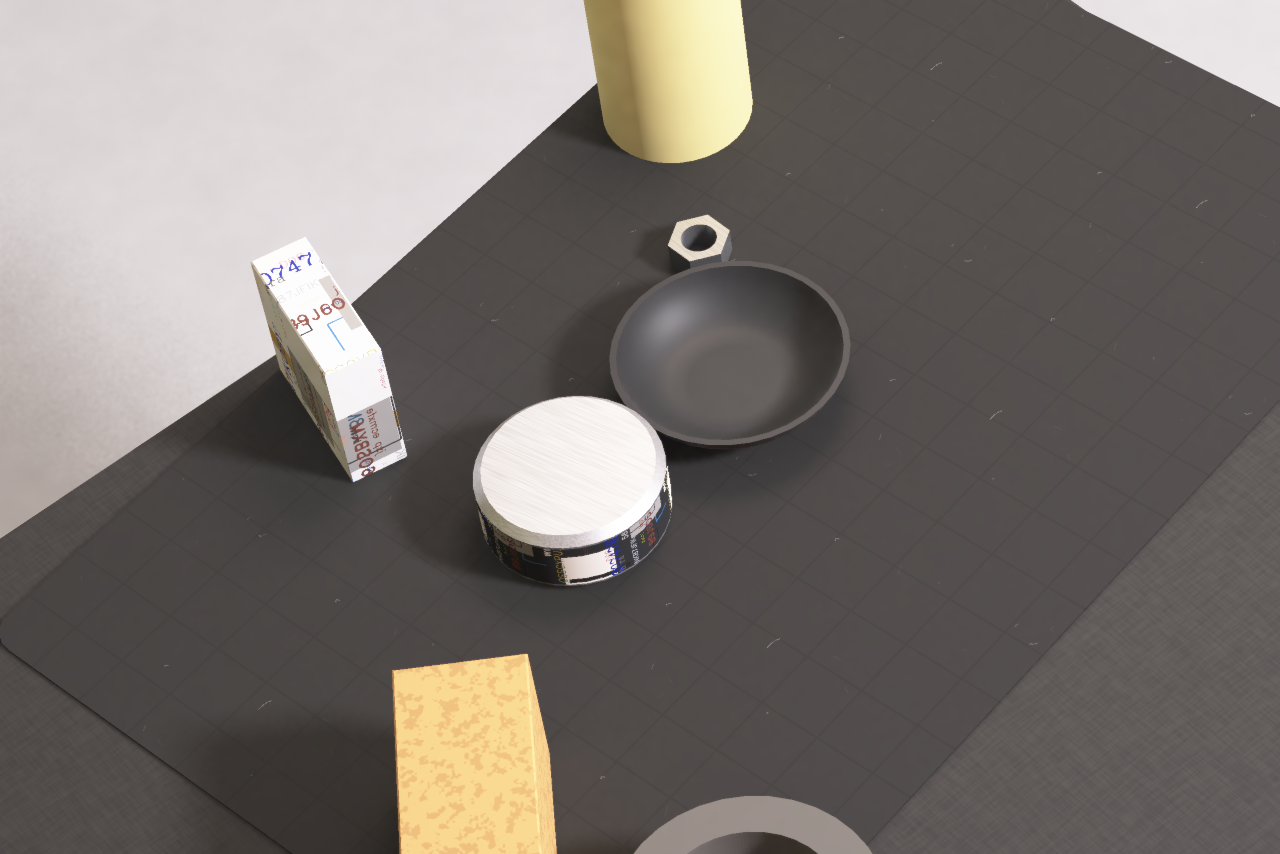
Range to the can @ (572,490), in centimetres? Digits only.
166
distance from camera to the box @ (329,359), in centimetres? Digits only.
167
What distance separates the nut @ (696,236) from the can @ (572,490), in centimetres? Digits only.
18
I want to know how far point (299,202) is from the camera. Give it in centimetres. Digits only.
283
camera to point (384,629) distance pls
Give it in centimetres. Digits only.
166
Depth of the bowl @ (730,354) from the viewer, in centimetres? Digits only.
174
